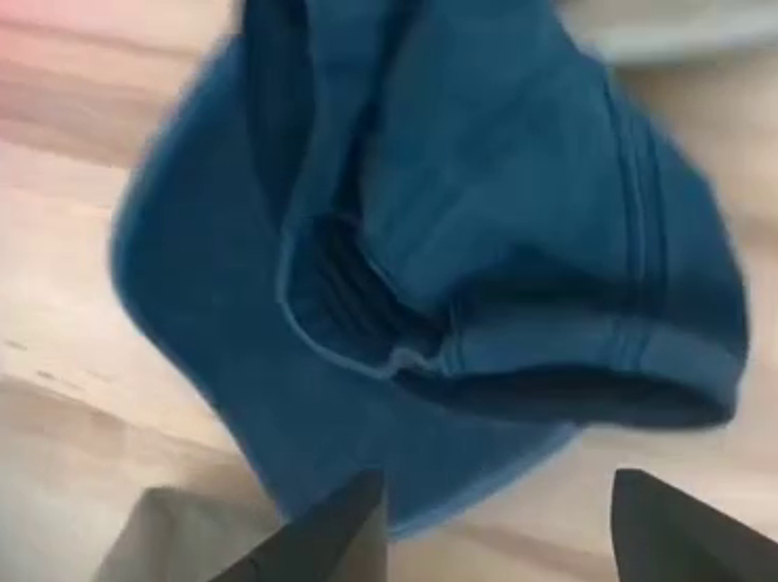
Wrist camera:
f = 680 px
Find: distance between gripper tips and the cap at (448,251). Tell me briefly. About 12.1 centimeters straight-line.
